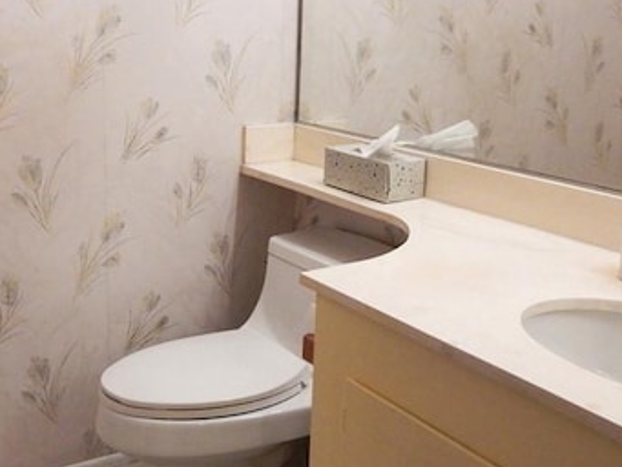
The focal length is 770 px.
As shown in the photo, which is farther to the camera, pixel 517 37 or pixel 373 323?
pixel 517 37

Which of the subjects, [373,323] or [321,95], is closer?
[373,323]

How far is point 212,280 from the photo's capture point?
208 centimetres

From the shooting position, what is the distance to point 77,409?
1.93 metres

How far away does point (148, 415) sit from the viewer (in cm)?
151

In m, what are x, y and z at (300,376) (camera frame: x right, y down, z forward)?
(-0.03, 0.30, 1.67)

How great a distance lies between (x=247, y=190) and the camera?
2.08 meters

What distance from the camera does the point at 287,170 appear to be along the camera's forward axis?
200 cm

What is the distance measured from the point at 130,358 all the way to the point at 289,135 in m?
0.75

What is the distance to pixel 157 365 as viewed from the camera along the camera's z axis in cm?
167

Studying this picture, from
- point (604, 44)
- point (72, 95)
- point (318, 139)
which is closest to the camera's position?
point (604, 44)

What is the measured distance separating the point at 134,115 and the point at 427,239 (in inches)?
31.0

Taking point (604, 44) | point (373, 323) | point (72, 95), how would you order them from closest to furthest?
point (373, 323)
point (604, 44)
point (72, 95)

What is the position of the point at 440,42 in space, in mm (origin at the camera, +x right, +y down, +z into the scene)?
(285, -428, 1773)

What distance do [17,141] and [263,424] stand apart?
2.69 ft

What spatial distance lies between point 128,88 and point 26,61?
0.83 ft

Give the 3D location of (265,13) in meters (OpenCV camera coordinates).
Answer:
(-0.12, -0.57, 1.98)

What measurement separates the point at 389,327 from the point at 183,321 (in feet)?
3.48

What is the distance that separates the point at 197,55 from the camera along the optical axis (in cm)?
188

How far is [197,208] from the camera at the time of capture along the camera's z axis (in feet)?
6.53

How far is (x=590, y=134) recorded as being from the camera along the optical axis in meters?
1.48

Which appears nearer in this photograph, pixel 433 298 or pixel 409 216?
pixel 433 298
